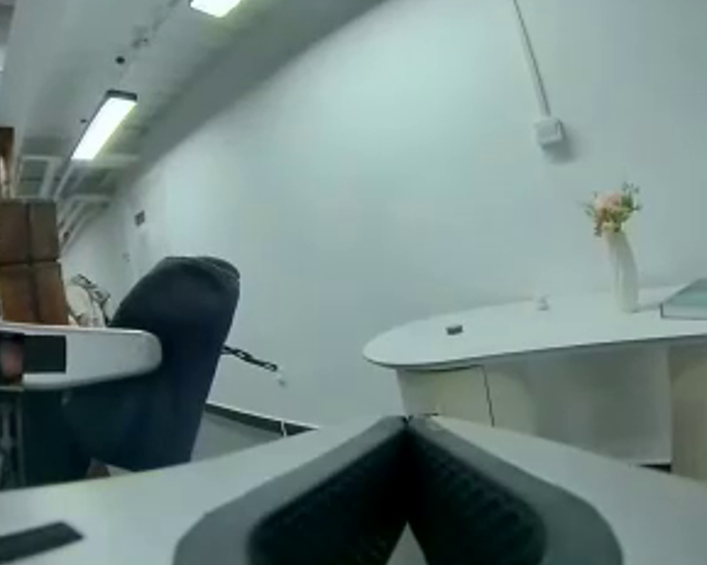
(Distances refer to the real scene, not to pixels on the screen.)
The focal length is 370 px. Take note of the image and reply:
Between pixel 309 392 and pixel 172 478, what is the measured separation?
7.006 ft

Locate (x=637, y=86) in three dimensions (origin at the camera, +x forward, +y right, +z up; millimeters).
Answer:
(884, 905, 622)

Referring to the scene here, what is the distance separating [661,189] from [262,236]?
6.429ft

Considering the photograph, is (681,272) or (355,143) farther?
(355,143)

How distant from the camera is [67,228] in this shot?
4.50 m

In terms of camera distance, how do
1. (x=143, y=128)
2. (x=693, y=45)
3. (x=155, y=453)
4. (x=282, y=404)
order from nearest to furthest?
(x=155, y=453), (x=693, y=45), (x=282, y=404), (x=143, y=128)

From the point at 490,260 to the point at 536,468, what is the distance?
134.3 cm

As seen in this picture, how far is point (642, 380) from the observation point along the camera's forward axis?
1.04m

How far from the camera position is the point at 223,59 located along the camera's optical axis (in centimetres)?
225.1

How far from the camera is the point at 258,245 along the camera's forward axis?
7.241 feet

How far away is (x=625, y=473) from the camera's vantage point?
0.07 metres

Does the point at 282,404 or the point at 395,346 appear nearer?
the point at 395,346

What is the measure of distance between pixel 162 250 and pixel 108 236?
1.69m

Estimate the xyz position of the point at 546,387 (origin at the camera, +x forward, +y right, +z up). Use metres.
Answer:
(1.262, 0.710, -0.410)

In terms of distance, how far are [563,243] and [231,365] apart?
7.505 feet

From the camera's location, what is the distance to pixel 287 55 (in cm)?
185.2

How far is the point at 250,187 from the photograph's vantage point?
2184mm

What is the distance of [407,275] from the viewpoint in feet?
5.16

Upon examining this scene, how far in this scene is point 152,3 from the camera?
1648mm

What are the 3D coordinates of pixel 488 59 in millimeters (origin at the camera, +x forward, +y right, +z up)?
(1184, 492, 837)

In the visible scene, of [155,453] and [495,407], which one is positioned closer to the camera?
[155,453]

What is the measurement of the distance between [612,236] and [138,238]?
3916mm

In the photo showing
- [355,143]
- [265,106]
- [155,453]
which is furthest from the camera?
[265,106]
